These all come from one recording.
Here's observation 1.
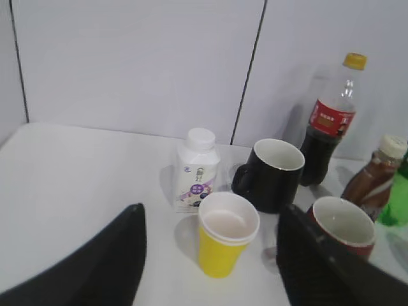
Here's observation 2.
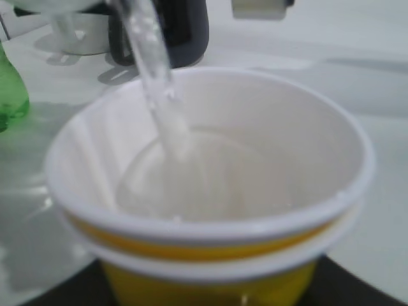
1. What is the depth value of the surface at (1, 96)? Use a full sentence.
The distance from the camera to the surface at (1, 96) is 9.4 in.
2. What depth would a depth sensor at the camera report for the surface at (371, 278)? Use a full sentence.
The z-distance from the camera to the surface at (371, 278) is 5.5 in.
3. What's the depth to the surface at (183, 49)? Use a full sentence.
The distance between the lens and the surface at (183, 49) is 11.8 in.
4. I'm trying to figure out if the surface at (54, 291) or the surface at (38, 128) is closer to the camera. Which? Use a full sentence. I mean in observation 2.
Comparing the surface at (54, 291) with the surface at (38, 128), the nearer to the camera is the surface at (54, 291).
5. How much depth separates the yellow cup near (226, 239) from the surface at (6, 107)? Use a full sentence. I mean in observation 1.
The extra depth of the surface at (6, 107) over the yellow cup near (226, 239) is 7.8 in.
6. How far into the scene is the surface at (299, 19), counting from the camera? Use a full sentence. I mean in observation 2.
The depth at the surface at (299, 19) is 16.7 in.
